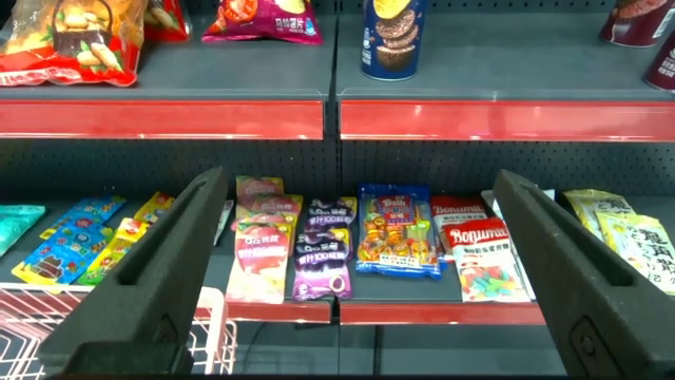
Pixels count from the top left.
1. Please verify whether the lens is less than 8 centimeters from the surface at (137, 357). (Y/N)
Y.
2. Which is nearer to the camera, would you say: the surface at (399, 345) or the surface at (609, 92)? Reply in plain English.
Between the surface at (399, 345) and the surface at (609, 92), the one closer to the camera is the surface at (609, 92).
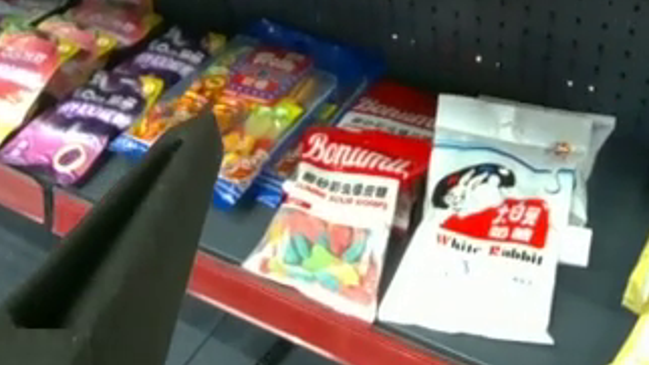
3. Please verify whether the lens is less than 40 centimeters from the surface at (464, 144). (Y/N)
N.
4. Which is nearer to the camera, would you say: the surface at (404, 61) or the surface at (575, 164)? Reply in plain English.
Between the surface at (404, 61) and the surface at (575, 164), the one closer to the camera is the surface at (575, 164).
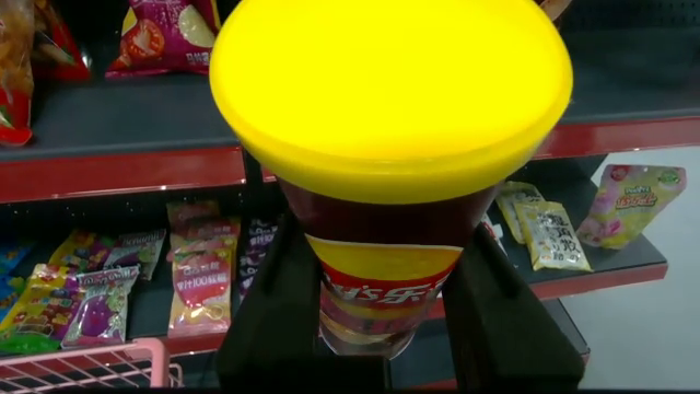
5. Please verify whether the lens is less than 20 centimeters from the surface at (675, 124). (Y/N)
N.
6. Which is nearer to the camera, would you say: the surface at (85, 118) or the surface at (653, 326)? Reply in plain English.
Between the surface at (85, 118) and the surface at (653, 326), the one closer to the camera is the surface at (85, 118).
